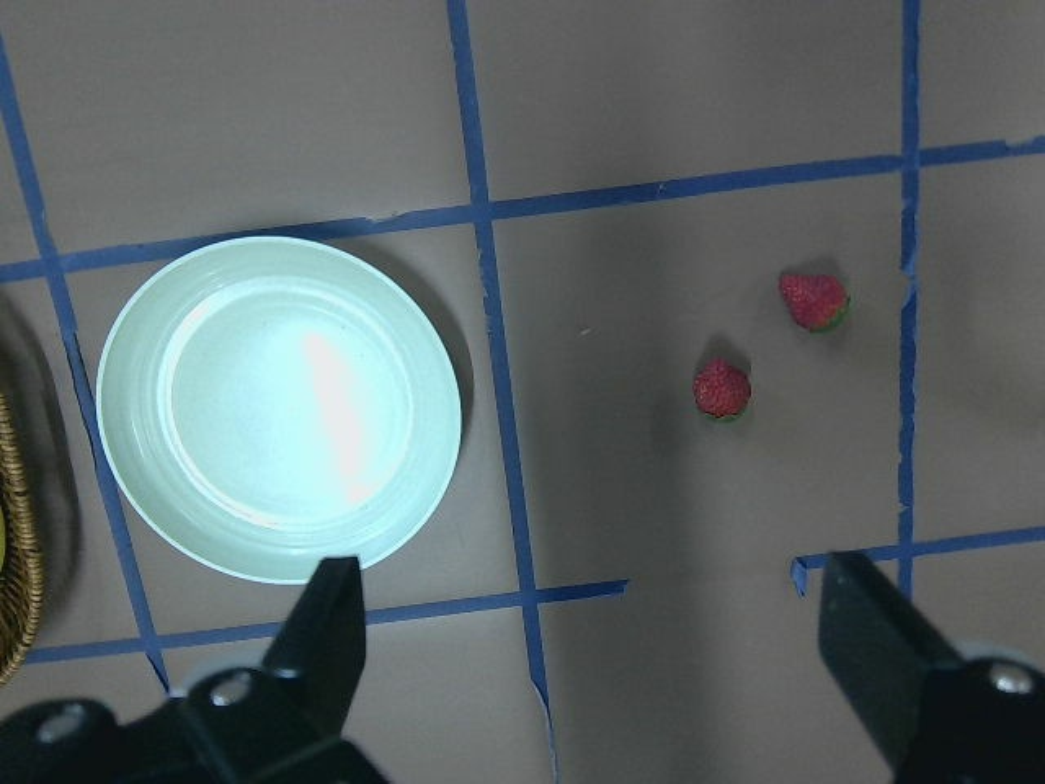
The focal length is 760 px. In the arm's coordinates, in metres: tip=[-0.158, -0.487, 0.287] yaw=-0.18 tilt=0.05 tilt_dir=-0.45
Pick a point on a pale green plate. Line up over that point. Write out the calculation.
Pale green plate: pixel (281, 399)
Spot straight below the gripper: (540, 347)
Error right in the picture ≈ -0.149 m
Error up in the picture ≈ -0.025 m
Picture right, in the arm's axes = (cos(yaw), sin(yaw)) = (cos(-0.18), sin(-0.18)) = (0.984, -0.179)
Picture up, in the arm's axes = (-sin(yaw), cos(yaw)) = (0.179, 0.984)
Move = error right × picture right + error up × picture up = -0.149 × (0.984, -0.179) + (-0.025) × (0.179, 0.984) = (-0.151, 0.002) m
Goal = tip + move = (-0.158, -0.487) + (-0.151, 0.002) = (-0.309, -0.485) m
Length of the move = √((-0.151)² + 0.002²) = 0.151 m
Lined up already (within 0.02 m)? 0.151 ≥ 0.02, so no
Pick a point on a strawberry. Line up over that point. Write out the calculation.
Strawberry: pixel (818, 301)
Spot straight below the gripper: (540, 347)
Error right in the picture ≈ 0.150 m
Error up in the picture ≈ 0.026 m
Picture right, in the arm's axes = (cos(yaw), sin(yaw)) = (cos(-0.18), sin(-0.18)) = (0.984, -0.179)
Picture up, in the arm's axes = (-sin(yaw), cos(yaw)) = (0.179, 0.984)
Move = error right × picture right + error up × picture up = 0.150 × (0.984, -0.179) + 0.026 × (0.179, 0.984) = (0.152, -0.001) m
Goal = tip + move = (-0.158, -0.487) + (0.152, -0.001) = (-0.006, -0.488) m
Length of the move = √(0.152² + (-0.001)²) = 0.152 m
Lined up already (within 0.02 m)? 0.152 ≥ 0.02, so no
